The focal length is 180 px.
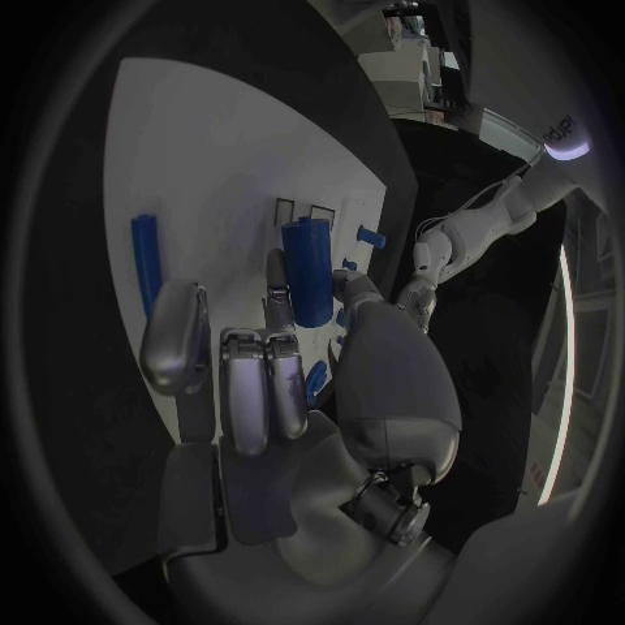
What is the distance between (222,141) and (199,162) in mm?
19

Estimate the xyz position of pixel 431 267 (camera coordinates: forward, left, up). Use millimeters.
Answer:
(348, -291, 83)

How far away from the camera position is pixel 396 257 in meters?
0.54

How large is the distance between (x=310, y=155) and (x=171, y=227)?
5.23 inches

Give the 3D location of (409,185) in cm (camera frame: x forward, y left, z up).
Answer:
(43.6, -31.5, 31.3)

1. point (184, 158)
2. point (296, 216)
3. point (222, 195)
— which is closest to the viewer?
point (184, 158)

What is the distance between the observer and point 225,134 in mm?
86

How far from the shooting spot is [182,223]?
0.09 m

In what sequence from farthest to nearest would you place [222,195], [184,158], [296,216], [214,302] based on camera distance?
[296,216]
[214,302]
[222,195]
[184,158]

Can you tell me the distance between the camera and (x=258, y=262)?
0.15 meters

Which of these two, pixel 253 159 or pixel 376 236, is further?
pixel 376 236

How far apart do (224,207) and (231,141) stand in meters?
0.04

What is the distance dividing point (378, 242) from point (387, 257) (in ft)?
0.81

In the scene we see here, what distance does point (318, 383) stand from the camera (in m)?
0.32

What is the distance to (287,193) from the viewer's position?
14.2cm

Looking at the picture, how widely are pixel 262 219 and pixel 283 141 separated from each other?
5.7cm

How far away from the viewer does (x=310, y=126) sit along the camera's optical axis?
131 mm

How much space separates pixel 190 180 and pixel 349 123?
0.635 ft

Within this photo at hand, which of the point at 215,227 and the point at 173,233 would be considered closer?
the point at 173,233

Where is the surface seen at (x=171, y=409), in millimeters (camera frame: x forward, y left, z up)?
(110, 113, -65)

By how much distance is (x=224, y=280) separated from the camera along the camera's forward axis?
0.13 m

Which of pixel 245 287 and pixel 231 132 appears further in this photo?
pixel 245 287

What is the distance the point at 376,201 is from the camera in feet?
0.94
